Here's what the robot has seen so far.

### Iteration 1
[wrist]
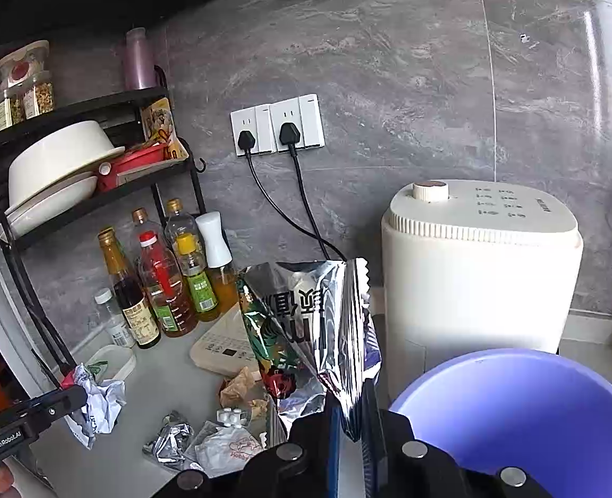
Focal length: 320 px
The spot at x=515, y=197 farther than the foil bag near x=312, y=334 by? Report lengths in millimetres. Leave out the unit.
177
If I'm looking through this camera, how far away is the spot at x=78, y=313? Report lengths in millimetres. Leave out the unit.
553
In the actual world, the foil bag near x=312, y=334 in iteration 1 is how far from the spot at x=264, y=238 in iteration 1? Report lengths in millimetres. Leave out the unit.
529

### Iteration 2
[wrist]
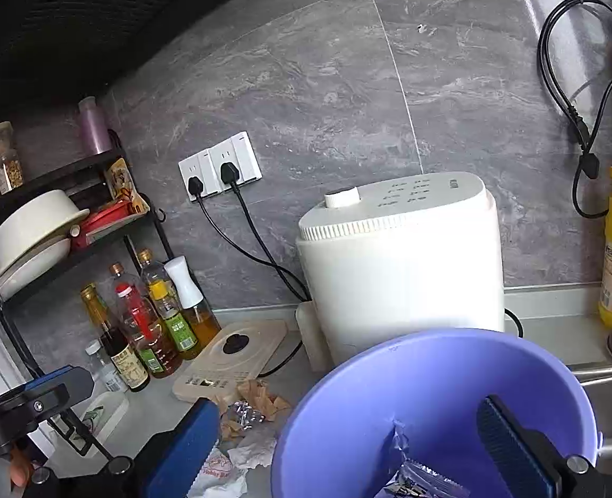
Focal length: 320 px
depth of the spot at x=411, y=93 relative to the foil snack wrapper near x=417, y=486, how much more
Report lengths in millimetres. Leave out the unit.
200
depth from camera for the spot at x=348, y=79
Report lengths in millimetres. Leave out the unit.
425

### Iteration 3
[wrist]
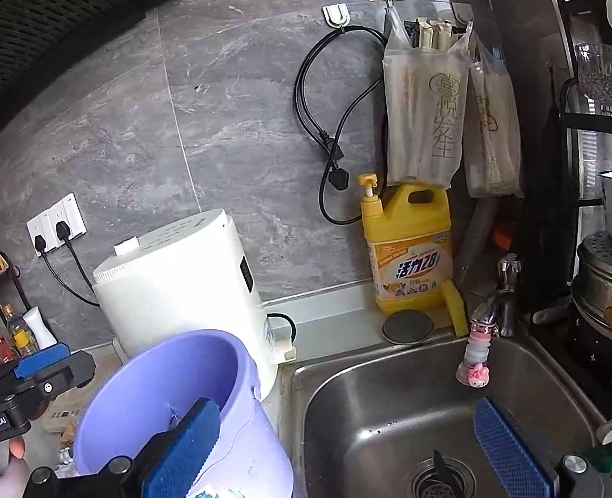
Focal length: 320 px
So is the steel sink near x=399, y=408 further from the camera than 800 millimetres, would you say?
No

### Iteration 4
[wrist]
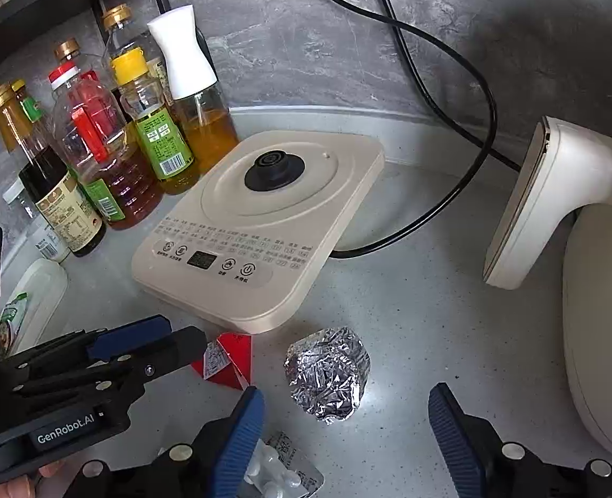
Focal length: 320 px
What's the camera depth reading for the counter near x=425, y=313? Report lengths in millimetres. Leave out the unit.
195
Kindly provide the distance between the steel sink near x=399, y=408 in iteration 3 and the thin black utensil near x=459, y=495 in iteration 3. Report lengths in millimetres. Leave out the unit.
183
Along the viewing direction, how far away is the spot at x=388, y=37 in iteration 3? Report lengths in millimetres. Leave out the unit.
426

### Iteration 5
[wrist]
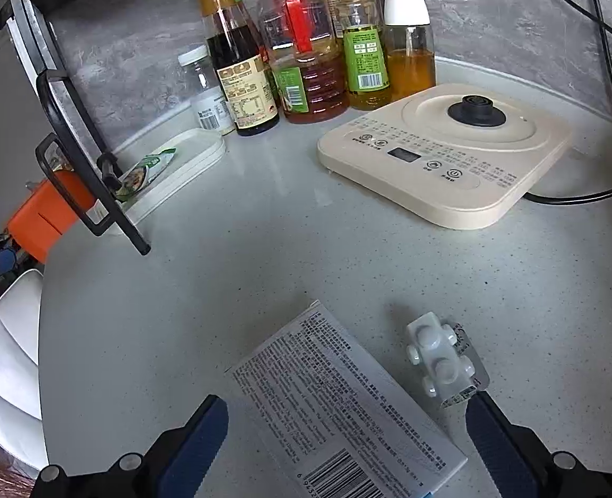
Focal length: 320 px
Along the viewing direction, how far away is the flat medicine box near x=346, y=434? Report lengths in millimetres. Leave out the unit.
113
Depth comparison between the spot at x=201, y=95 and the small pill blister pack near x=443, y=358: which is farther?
spot at x=201, y=95
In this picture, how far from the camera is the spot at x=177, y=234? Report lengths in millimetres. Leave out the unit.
285

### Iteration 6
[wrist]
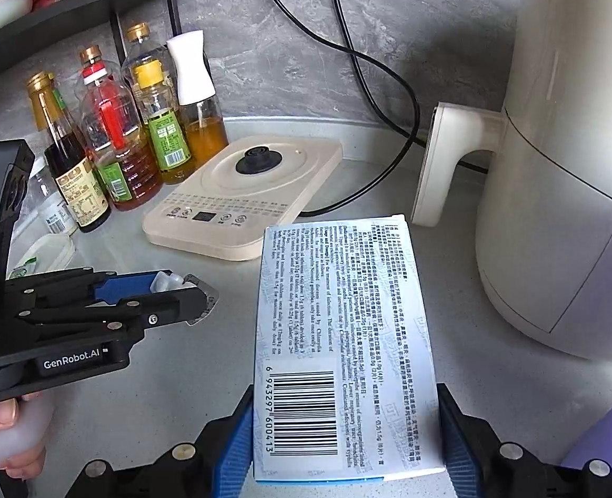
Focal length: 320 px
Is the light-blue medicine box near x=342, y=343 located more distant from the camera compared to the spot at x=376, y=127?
No
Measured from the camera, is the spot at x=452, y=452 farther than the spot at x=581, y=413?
No
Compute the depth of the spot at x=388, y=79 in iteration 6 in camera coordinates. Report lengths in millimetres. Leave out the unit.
339
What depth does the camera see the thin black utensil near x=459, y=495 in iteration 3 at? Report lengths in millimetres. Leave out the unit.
328
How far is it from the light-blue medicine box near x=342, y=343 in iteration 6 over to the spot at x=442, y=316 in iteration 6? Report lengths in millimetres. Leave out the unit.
147
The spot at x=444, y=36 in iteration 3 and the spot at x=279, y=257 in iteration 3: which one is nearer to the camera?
spot at x=444, y=36 in iteration 3
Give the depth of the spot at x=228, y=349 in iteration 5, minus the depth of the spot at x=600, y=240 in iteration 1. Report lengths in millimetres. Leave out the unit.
-147
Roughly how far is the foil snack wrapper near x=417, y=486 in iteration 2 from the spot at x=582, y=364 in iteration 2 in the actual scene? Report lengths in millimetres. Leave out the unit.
296
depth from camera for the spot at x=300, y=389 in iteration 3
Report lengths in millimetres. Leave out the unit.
429
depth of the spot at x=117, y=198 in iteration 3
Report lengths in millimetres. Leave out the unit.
533
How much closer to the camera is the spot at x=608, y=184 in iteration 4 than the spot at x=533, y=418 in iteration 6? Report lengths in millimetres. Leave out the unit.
58
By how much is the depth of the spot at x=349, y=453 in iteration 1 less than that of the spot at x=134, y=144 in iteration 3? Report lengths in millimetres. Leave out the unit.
188
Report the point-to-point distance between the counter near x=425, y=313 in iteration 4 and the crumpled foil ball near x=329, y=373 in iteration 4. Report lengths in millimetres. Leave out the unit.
85
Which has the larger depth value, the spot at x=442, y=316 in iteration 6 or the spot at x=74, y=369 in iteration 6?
spot at x=442, y=316 in iteration 6
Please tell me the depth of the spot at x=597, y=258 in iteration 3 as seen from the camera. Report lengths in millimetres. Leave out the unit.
261
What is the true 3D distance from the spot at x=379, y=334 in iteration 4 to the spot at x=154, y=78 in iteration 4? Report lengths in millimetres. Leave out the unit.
331
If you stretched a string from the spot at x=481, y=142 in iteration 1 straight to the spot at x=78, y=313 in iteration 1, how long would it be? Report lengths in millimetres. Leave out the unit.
787
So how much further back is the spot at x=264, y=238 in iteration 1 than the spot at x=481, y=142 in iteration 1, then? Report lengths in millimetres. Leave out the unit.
251
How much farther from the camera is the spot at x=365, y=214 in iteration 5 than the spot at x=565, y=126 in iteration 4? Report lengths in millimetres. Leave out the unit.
134
